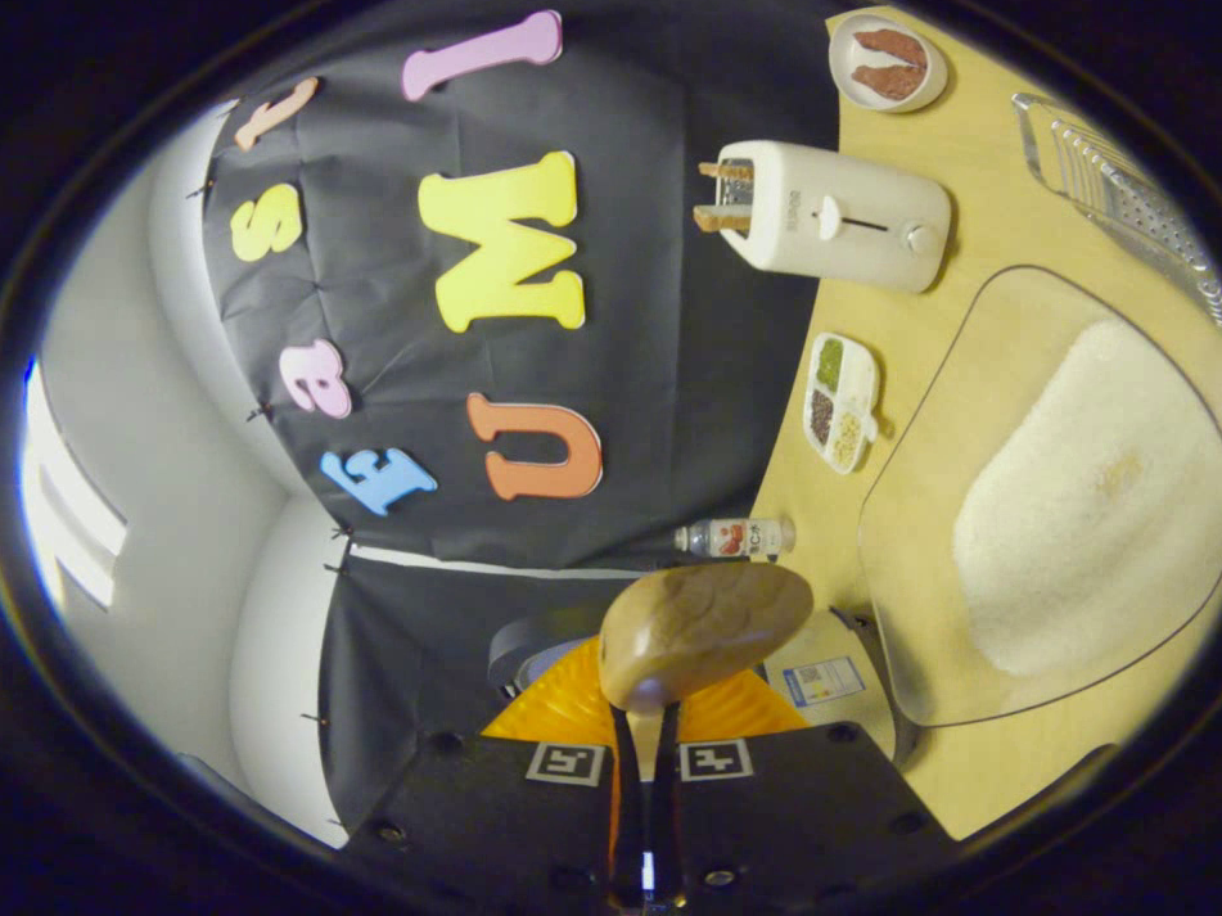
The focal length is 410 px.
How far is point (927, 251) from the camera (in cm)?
21.4
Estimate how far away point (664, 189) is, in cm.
47.9
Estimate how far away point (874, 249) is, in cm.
22.8
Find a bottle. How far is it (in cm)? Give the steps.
Position in the image: (724, 538)
Edges: (674, 541), (794, 534)
Size in the image = √((794 - 674)² + (541 - 534)²) = 120 px
True size ≈ 18.4 cm
Depth = focal length × true size / size in the image = 410 × 18.4 / 120 = 62.9 cm
